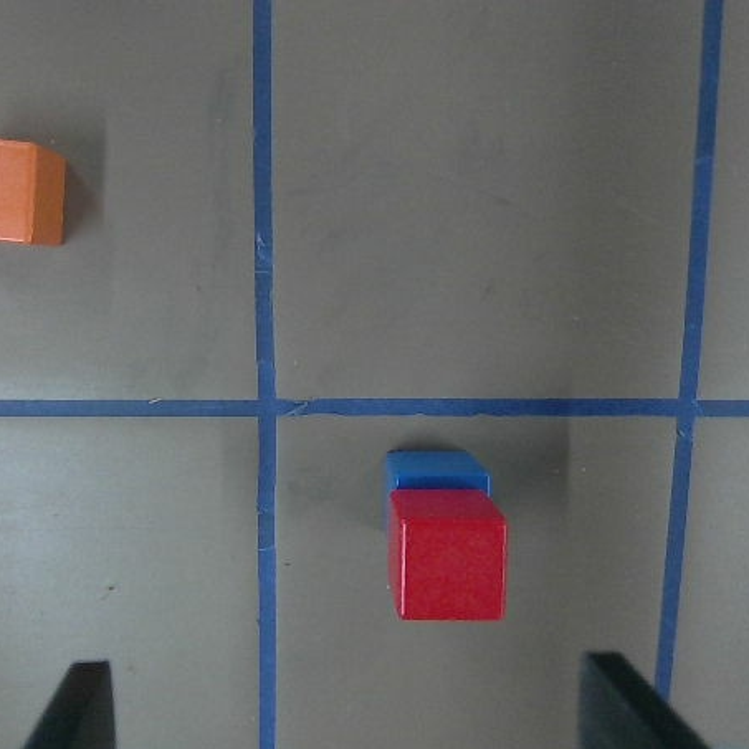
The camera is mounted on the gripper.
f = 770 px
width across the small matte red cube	53 millimeters
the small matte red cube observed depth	351 millimeters
